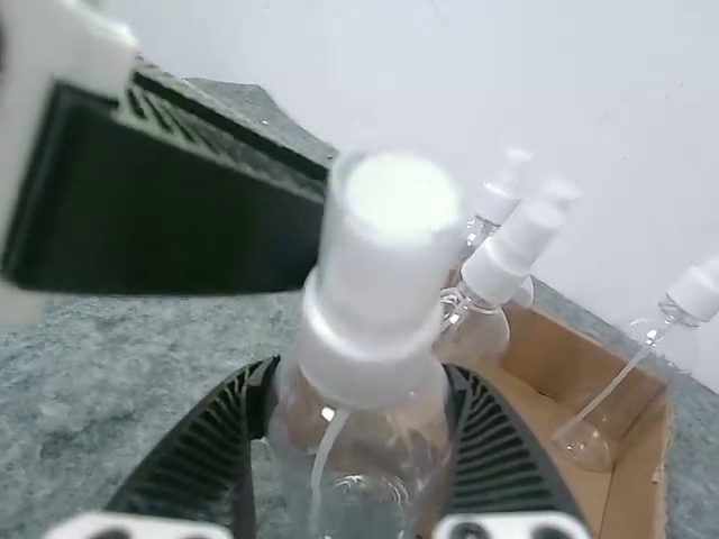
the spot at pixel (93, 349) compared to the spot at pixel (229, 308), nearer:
The spot at pixel (93, 349).
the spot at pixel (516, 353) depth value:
30.4 cm.
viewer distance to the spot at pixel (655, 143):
35.9 cm.
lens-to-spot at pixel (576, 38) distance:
37.3 cm.
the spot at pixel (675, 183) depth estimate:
35.9 cm.
